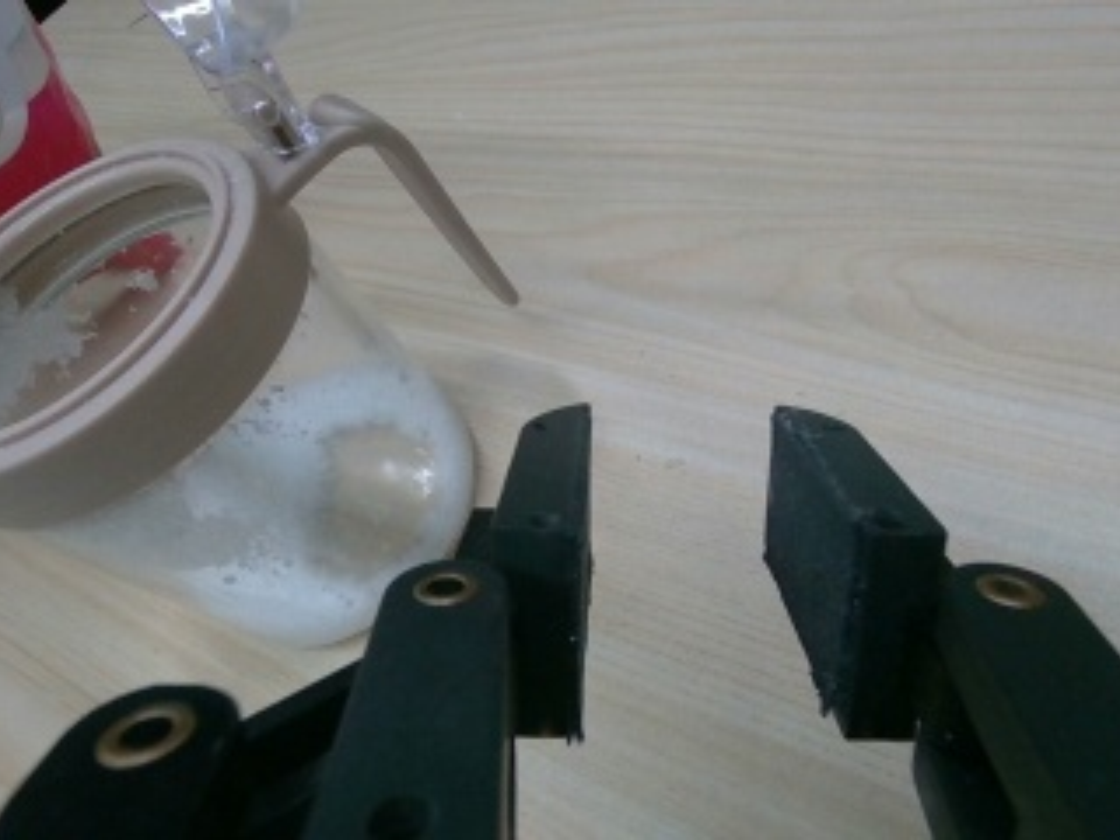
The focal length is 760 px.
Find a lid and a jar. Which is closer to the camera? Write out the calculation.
Lid: at (82, 348), depth ≈ 15.4 cm
Jar: at (148, 400), depth ≈ 11.5 cm
Depths: 11.5 < 15.4
Closer to the camera: jar
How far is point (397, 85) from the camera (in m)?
0.323
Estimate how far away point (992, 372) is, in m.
0.175
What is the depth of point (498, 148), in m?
0.277
